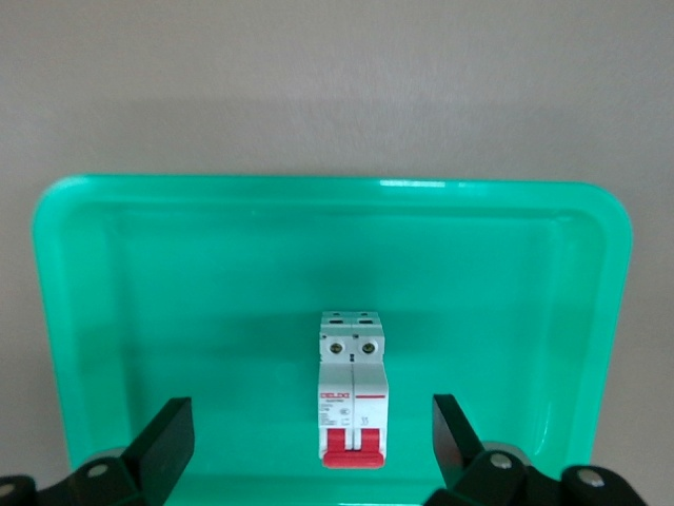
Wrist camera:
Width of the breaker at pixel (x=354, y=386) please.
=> Approximately 3.5 cm.
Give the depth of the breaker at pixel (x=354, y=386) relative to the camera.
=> Around 20.6 cm.
